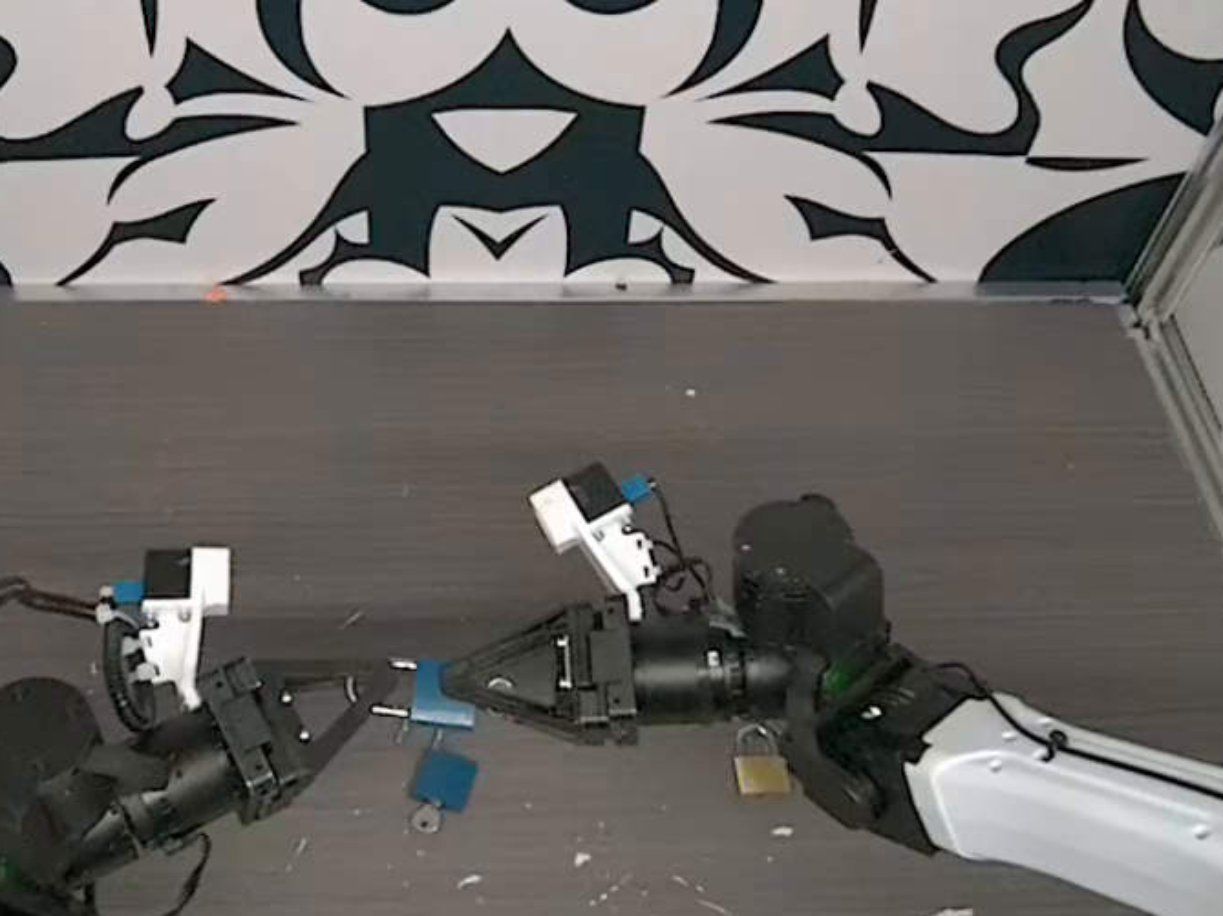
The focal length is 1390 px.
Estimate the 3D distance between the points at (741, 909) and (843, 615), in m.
0.337
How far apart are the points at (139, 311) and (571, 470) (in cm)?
59.7
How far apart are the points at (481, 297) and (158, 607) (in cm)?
61.0
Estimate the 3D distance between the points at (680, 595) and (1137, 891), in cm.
26.0
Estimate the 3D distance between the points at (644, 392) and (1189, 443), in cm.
47.6
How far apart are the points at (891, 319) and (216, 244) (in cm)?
61.5
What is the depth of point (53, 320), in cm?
123.6
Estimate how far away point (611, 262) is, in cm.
127.6
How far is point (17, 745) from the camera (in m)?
0.611
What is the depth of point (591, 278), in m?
1.277
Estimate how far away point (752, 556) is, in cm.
65.7
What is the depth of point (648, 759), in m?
0.956
